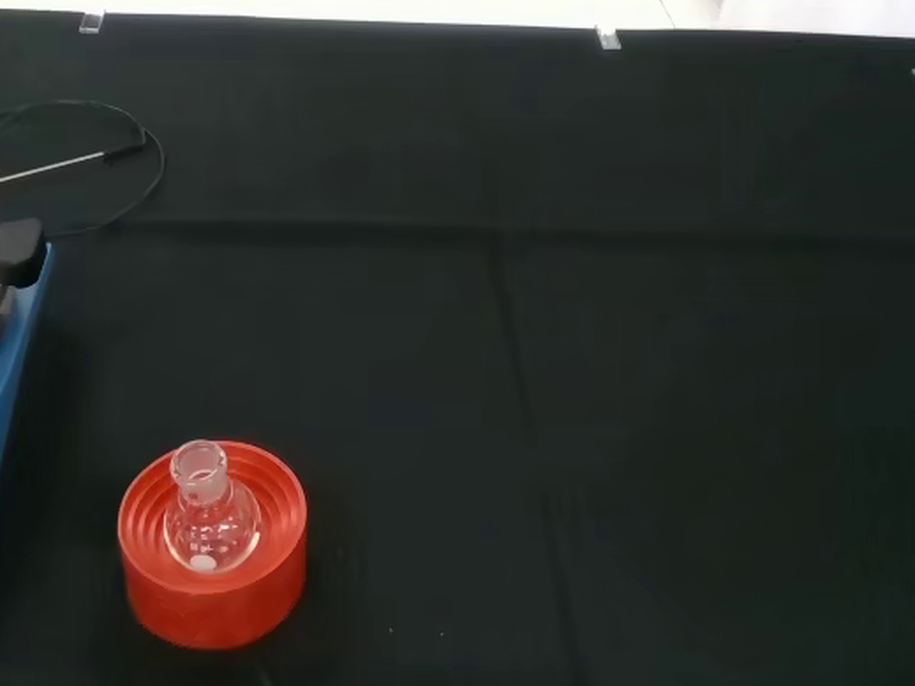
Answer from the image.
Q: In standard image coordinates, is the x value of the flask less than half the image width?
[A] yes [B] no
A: [A]
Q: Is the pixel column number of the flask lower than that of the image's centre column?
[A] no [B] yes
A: [B]
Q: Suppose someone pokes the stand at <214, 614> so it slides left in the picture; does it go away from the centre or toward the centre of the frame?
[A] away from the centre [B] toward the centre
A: [A]
